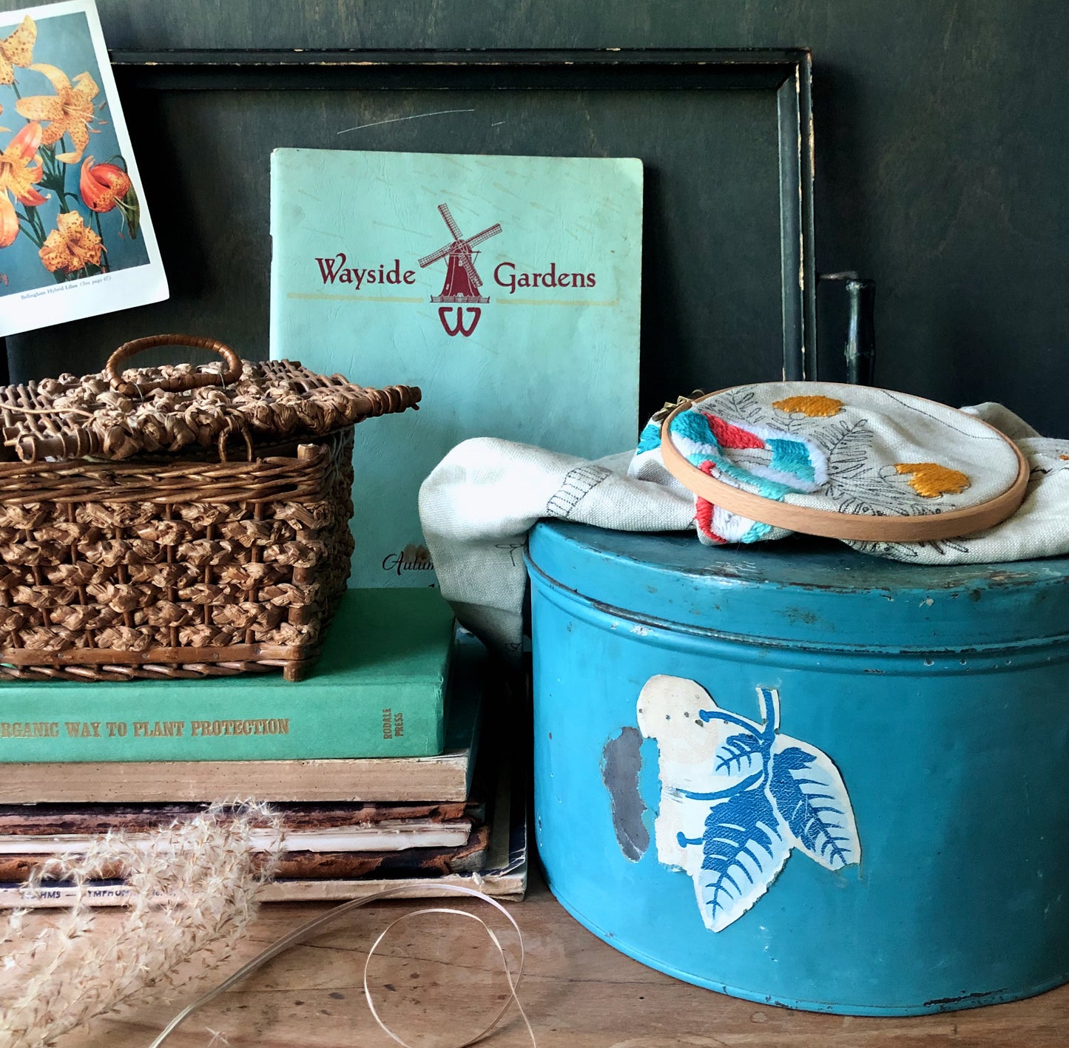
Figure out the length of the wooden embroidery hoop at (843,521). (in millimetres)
162
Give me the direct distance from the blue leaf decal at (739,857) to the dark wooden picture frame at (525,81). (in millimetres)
527
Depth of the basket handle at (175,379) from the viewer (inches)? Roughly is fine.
31
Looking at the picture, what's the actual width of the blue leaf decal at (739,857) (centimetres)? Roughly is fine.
5
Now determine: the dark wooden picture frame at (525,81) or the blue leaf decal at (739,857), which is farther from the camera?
dark wooden picture frame
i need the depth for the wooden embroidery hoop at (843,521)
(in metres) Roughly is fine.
0.68
